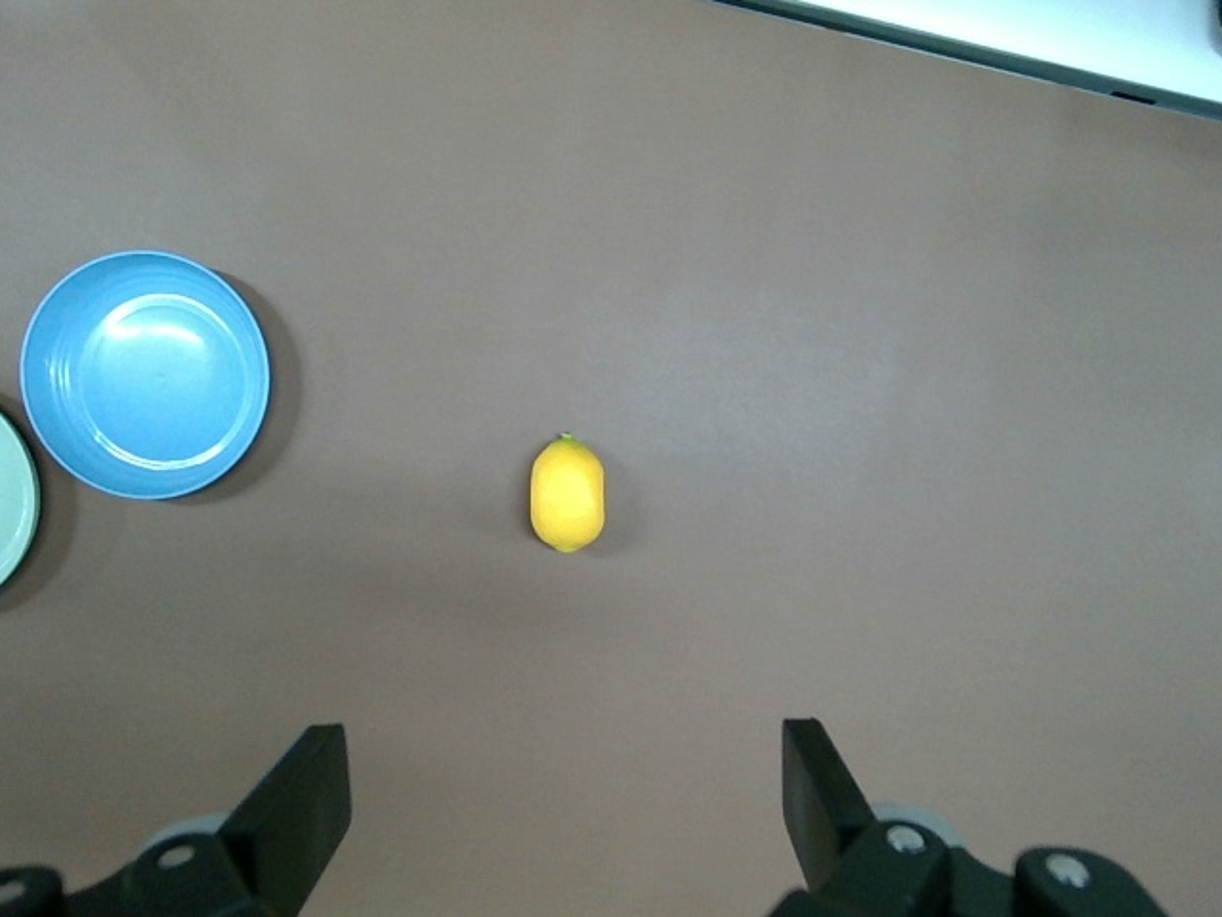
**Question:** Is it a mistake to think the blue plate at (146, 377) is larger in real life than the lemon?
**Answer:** no

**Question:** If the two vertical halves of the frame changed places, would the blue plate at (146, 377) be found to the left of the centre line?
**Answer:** no

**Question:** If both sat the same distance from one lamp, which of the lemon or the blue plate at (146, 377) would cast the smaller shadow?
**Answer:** the lemon

